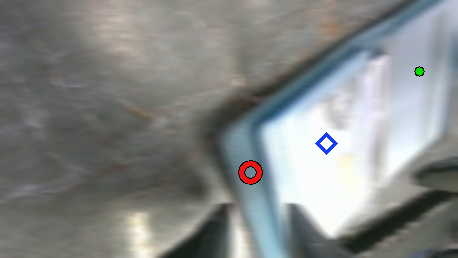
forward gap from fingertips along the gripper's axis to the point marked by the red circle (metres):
0.010
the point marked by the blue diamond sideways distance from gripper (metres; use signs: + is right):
0.030
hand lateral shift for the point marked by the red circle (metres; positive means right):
-0.003
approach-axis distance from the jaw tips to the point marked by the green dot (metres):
0.076
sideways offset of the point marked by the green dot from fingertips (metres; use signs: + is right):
0.083
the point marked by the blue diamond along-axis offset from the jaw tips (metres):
0.028
